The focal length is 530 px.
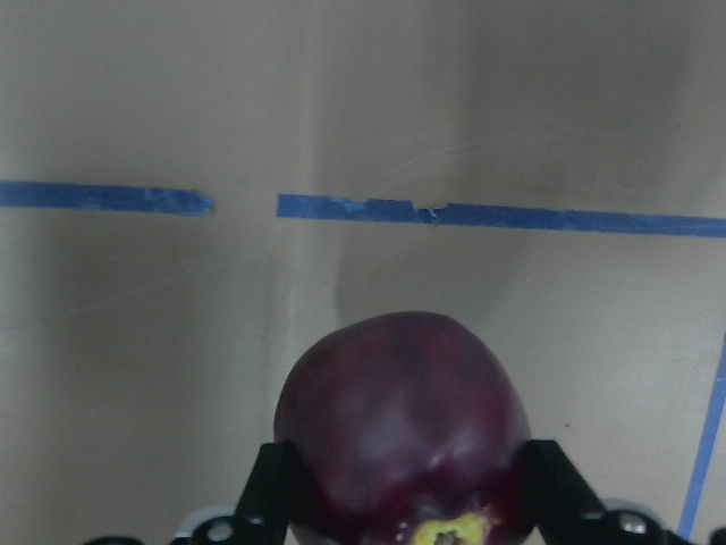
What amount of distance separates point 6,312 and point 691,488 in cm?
36.4

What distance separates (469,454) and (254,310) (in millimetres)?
131

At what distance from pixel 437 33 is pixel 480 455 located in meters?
0.168

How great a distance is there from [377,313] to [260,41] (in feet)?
0.405

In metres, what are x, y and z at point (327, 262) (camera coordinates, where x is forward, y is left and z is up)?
(0.231, 0.017, 0.005)

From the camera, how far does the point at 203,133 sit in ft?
0.686

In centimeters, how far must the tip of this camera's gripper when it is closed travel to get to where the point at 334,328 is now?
9.0

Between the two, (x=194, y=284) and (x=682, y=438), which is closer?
(x=194, y=284)

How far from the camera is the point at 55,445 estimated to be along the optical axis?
22.9cm

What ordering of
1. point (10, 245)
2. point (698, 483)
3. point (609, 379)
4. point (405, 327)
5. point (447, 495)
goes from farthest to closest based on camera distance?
point (698, 483) → point (609, 379) → point (10, 245) → point (405, 327) → point (447, 495)

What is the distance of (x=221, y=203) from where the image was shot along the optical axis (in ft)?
0.711

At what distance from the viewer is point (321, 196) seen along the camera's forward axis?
22.3cm

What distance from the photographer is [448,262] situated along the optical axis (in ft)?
0.792

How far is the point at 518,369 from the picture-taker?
0.263 metres

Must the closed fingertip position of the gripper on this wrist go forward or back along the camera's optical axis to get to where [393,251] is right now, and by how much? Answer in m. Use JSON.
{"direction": "forward", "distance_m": 0.075}

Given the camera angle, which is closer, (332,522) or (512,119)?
(332,522)

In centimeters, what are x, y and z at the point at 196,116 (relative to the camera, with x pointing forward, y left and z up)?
(20.7, 6.7, 6.2)

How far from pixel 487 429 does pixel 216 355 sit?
0.460 ft

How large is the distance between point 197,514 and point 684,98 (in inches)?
11.67

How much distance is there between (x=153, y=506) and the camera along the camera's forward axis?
0.244 metres

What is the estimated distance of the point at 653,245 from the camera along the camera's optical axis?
0.260 metres

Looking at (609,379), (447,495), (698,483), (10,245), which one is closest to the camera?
(447,495)

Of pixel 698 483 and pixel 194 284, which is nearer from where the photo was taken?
pixel 194 284

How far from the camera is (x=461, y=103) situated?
0.225 metres

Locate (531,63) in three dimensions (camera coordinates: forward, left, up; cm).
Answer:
(22.6, -7.1, 9.1)

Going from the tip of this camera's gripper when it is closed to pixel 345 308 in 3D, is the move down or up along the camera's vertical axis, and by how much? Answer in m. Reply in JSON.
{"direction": "up", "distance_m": 0.042}

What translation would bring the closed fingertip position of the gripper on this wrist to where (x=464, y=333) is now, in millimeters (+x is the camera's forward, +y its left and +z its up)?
(10, -20, 38)
